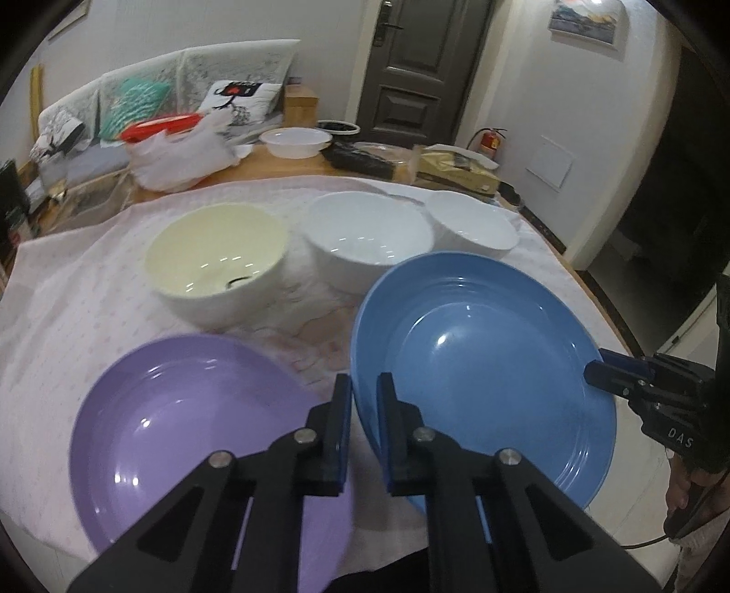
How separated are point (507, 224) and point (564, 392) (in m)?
0.22

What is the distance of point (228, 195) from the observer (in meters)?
0.34

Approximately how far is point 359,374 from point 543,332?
0.16m

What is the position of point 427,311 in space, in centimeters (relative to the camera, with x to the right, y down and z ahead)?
(4.4, 0.2, 19.1)

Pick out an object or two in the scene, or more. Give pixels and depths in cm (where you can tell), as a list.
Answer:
- blue plate [493,365]: 18.1 cm
- tablecloth [69,292]
- purple plate [183,429]: 15.0 cm

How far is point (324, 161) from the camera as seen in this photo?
47.7cm

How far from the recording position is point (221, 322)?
18.2cm

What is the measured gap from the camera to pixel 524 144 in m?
1.45

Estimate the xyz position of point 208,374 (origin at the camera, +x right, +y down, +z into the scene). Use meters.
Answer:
(-0.110, 0.047, 0.173)

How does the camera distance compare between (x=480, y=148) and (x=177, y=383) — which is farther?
(x=480, y=148)

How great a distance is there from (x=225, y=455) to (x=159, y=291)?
13.4cm

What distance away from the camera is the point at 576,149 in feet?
3.54

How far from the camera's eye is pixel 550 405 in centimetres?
16.0

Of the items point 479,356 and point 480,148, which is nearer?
point 479,356

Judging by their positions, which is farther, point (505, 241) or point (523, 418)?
point (505, 241)

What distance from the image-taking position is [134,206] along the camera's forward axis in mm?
286

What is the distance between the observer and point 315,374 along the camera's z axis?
0.20 metres

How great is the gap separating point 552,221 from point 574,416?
5.763 feet
